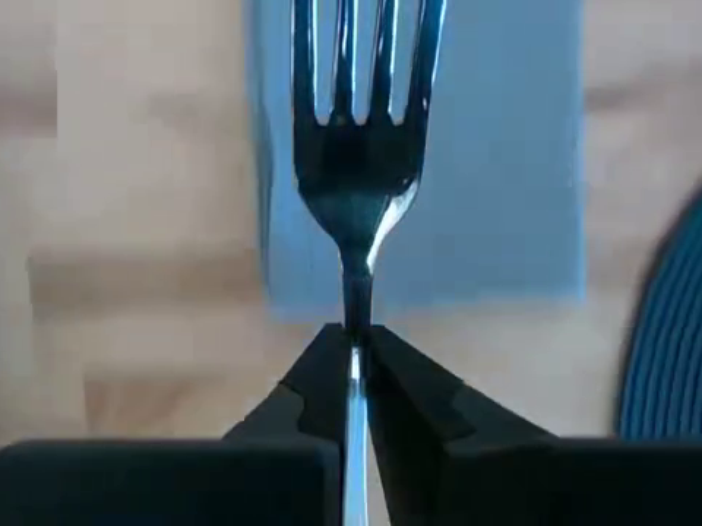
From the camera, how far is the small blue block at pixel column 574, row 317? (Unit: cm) Small blue block not found.
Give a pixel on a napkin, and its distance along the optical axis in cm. column 490, row 162, 18.6 cm
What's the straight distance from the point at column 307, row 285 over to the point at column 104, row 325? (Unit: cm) 7.9 cm.
